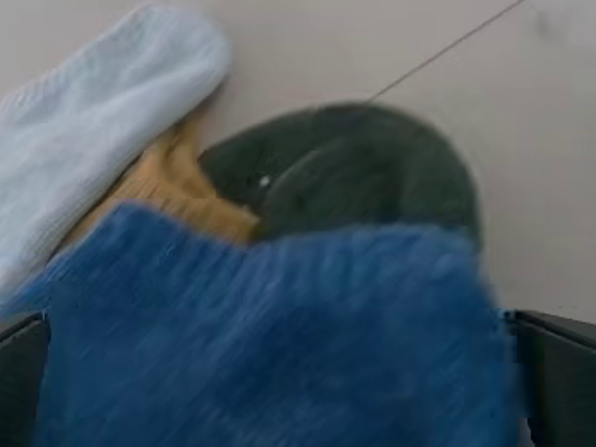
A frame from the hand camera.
**Question:** Distance of the spot at (315, 387) relative to the spot at (586, 76)? [centimetres]
**Answer:** The actual distance between the spot at (586, 76) and the spot at (315, 387) is close to 9.1 cm.

**Question:** I want to know how far the spot at (315, 387) is from the camera. [centimetres]
**Answer:** The depth at the spot at (315, 387) is 9.3 cm.

**Question:** Which is the more faraway one, the spot at (524, 312) or the spot at (478, 26)?
**Answer:** From the camera's viewpoint, the farther of the spot at (524, 312) and the spot at (478, 26) is the spot at (478, 26).

